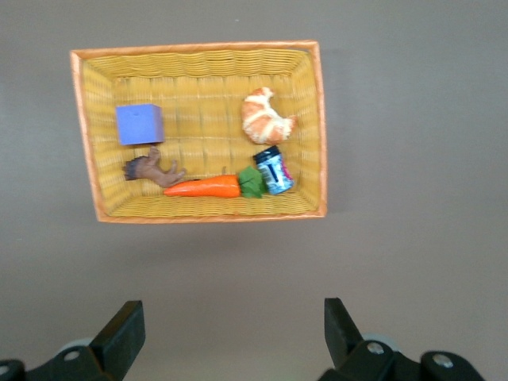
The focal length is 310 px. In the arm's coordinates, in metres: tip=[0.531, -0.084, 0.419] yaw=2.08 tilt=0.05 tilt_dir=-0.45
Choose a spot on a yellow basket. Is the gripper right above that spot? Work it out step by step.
Yellow basket: pixel (202, 59)
Spot straight below the gripper: (257, 194)
Offset right in the image ≈ -0.086 m
Offset up in the image ≈ 0.223 m
Image right, in the arm's axes = (cos(yaw), sin(yaw)) = (cos(2.08), sin(2.08)) = (-0.487, 0.873)
Image up, in the arm's axes = (-sin(yaw), cos(yaw)) = (-0.873, -0.487)
Move = offset right × image right + offset up × image up = -0.086 × (-0.487, 0.873) + 0.223 × (-0.873, -0.487) = (-0.153, -0.184) m
New position = tip + move = (0.531, -0.084) + (-0.153, -0.184) = (0.378, -0.268) m
Length of the move = √((-0.153)² + (-0.184)²) = 0.239 m
Lined up (within 0.02 m)? 0.239 ≥ 0.02, so no
